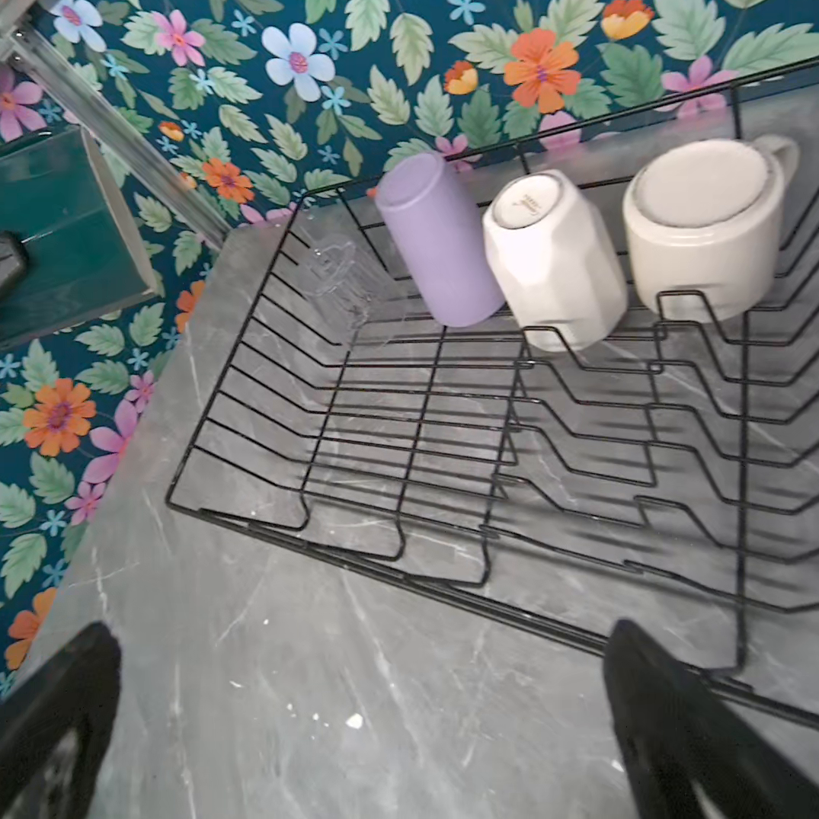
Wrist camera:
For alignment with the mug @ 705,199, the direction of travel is right.
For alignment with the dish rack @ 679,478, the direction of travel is right.
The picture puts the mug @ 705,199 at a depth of 300 millimeters.
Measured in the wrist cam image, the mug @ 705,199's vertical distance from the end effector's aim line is 31 millimeters up.
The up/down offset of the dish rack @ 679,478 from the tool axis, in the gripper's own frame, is 127 millimeters down.
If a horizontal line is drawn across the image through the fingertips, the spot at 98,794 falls below it.
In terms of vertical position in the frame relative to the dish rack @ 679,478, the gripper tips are further down.
